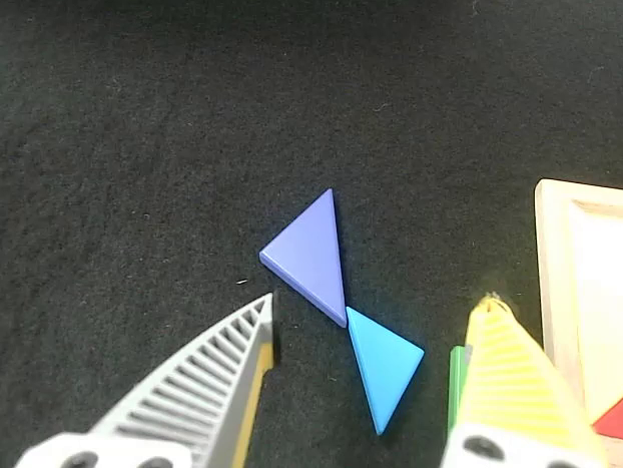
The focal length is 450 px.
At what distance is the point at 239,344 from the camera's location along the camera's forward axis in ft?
0.357

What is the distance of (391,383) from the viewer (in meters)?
0.171

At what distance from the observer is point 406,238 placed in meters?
0.208

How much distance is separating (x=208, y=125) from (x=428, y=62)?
0.428 ft

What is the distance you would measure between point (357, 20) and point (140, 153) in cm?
15.8

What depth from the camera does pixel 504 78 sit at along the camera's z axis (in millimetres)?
257

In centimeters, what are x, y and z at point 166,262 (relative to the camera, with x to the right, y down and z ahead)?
(-6.4, 1.2, 20.1)

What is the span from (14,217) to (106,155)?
2.03 inches

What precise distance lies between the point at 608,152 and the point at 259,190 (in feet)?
0.564

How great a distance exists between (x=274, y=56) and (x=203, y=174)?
0.308ft

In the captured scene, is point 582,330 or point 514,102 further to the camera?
point 514,102

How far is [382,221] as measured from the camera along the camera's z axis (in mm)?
212

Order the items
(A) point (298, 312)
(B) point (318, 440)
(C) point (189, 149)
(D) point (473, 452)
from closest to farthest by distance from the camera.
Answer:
(D) point (473, 452) < (B) point (318, 440) < (A) point (298, 312) < (C) point (189, 149)

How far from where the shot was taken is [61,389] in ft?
0.577

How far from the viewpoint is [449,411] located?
0.560 feet

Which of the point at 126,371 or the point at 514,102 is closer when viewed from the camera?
the point at 126,371

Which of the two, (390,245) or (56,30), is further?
(56,30)

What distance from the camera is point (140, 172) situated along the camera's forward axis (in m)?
0.226

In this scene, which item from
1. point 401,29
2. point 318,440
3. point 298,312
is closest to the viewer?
point 318,440

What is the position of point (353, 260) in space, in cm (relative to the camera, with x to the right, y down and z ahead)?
(1.8, 1.2, 20.3)

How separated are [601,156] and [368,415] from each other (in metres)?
0.169

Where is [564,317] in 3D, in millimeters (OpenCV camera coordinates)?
(99, 33, 183)

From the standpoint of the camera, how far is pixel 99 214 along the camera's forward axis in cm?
21.4
